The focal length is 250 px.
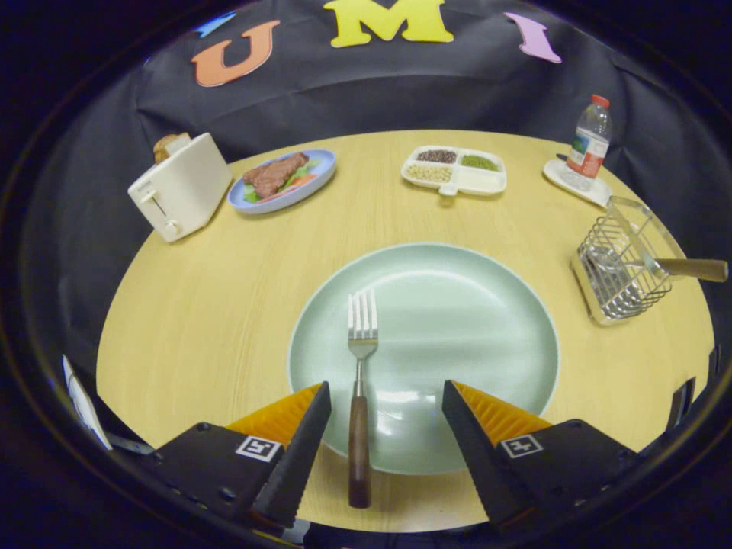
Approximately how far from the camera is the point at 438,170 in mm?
328

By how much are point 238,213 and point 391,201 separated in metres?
0.251

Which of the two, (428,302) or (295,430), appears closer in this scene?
(295,430)

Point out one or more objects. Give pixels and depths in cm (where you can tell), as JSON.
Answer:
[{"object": "wire holder", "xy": [618, 278]}, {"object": "fork", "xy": [359, 396], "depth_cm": 13.6}, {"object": "spoon", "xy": [690, 268]}, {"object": "plate", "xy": [461, 320], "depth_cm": 18.0}, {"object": "table", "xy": [217, 305], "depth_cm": 24.0}]

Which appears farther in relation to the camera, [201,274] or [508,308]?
[201,274]

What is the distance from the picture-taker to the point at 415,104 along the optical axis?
54.8cm

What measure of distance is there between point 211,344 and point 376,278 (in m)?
0.188

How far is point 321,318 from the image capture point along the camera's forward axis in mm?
190

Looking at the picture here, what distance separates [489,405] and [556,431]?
4.7 centimetres

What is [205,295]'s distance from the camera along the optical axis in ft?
0.833

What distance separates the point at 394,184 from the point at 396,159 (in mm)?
107

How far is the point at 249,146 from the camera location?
2.099 feet

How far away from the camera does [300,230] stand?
0.974 feet

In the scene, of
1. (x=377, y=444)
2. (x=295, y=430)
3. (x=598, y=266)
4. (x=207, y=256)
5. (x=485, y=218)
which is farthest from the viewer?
(x=207, y=256)

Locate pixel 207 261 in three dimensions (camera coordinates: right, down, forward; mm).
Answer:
(-227, -23, 294)

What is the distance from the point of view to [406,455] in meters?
0.117

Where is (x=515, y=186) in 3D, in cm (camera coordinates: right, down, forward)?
(23.2, -16.4, 31.2)

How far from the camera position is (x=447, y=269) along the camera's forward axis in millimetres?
209
